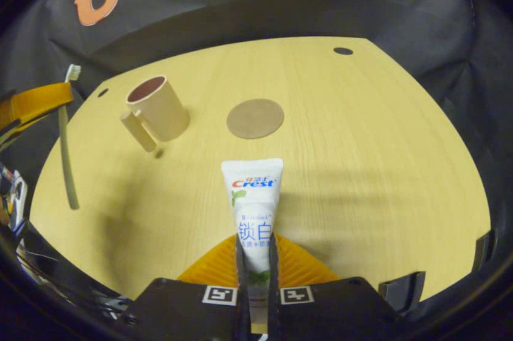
Does the round coaster at (x=255, y=118) measure more than 180 millimetres in width?
A) Yes
B) No
Answer:
B
In this image, would the toothpaste be right or left of the cup?
A) right
B) left
Answer:
A
right or left: where does the cup have to go to get to the round coaster at (x=255, y=118)?
A) right
B) left
Answer:
A
depth check: moving the cup to the toothpaste, does it go closer to the camera or farther from it?
A) closer
B) farther
Answer:
A
With the camera as the reference point, is the toothpaste farther or closer than the round coaster at (x=255, y=118)?
A) closer
B) farther
Answer:
A
Looking at the frame, which way is the toothpaste from the cup, up or down?
A) down
B) up
Answer:
A
